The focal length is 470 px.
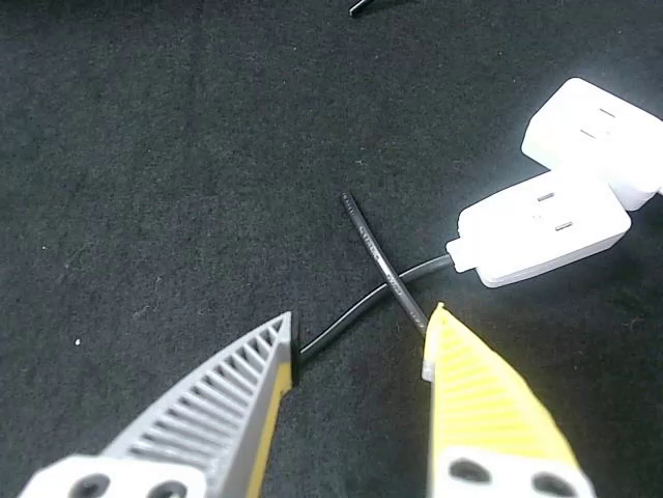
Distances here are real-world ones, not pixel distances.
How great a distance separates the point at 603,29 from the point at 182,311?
0.718ft

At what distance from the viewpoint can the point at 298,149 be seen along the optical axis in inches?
8.23

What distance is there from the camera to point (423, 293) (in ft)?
0.58

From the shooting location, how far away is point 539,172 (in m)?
0.19

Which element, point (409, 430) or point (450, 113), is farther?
point (450, 113)

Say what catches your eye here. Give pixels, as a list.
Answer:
- black cable (342, 327)

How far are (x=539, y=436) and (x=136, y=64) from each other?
0.24 metres

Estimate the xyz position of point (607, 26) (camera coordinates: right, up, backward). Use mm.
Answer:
(128, 96, -209)

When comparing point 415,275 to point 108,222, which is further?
point 108,222

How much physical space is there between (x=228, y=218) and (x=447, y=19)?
0.458 feet

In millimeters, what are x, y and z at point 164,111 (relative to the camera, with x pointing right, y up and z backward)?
(-76, 64, -230)

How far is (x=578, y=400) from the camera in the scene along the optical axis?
155mm

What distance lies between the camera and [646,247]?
170mm

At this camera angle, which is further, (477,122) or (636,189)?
(477,122)

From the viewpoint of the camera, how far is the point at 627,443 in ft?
0.49

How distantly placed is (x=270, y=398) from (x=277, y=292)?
0.275 ft

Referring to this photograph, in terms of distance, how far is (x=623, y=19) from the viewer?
0.21 m

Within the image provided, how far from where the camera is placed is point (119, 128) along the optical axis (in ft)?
0.76
